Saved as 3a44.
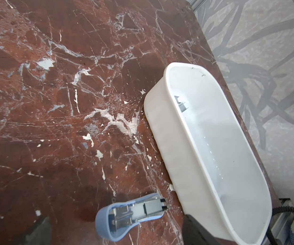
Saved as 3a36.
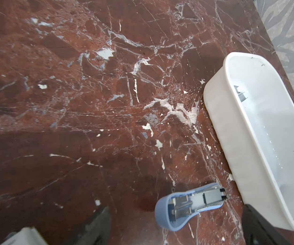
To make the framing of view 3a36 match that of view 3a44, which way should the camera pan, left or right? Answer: right
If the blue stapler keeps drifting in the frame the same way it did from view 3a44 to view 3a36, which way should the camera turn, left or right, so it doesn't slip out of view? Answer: right
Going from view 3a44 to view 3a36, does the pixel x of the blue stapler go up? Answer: yes
